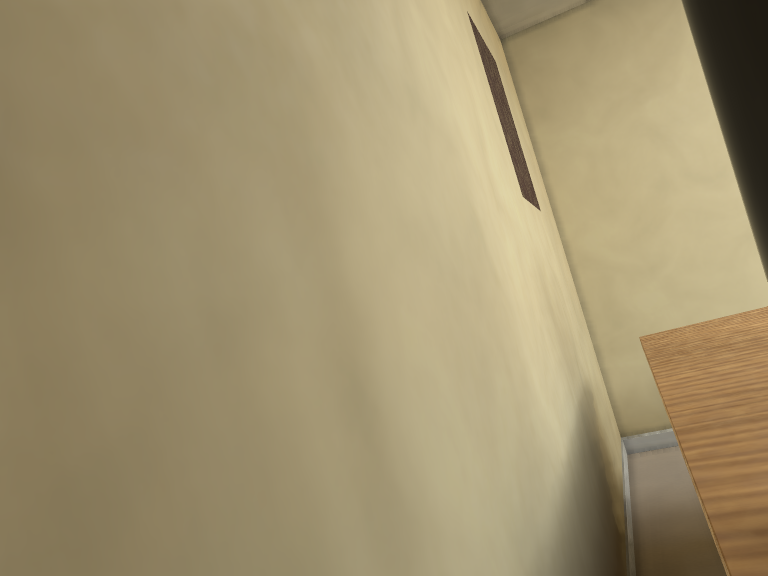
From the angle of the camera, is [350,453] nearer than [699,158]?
Yes

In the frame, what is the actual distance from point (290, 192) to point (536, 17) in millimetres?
3639

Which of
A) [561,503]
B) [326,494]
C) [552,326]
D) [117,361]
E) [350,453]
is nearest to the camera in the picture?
[117,361]

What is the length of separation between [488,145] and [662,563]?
1640 mm

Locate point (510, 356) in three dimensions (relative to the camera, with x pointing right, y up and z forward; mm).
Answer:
(263, -142, 1252)

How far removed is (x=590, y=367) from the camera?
3.06 meters

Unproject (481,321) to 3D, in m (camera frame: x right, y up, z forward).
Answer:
(0.178, -0.061, 1.098)

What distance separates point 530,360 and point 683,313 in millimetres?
2475

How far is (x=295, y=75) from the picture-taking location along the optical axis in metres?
0.63

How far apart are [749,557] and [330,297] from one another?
0.49 meters

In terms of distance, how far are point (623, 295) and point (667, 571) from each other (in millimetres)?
1822

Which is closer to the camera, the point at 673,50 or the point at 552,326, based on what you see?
the point at 552,326

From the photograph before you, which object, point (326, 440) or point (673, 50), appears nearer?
point (326, 440)

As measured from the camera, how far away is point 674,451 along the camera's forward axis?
3.41 metres

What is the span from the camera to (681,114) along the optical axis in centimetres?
348.7

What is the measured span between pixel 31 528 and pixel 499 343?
101.3 cm

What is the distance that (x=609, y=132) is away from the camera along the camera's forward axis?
3627 mm

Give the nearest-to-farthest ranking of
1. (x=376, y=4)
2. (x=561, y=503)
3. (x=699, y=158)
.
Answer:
(x=376, y=4) → (x=561, y=503) → (x=699, y=158)

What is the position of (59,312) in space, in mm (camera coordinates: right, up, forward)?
(-154, -12, 286)

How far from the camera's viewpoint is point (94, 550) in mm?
268

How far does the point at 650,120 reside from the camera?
3.55 metres

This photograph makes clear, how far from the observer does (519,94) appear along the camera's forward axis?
149.96 inches

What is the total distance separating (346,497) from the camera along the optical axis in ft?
1.58
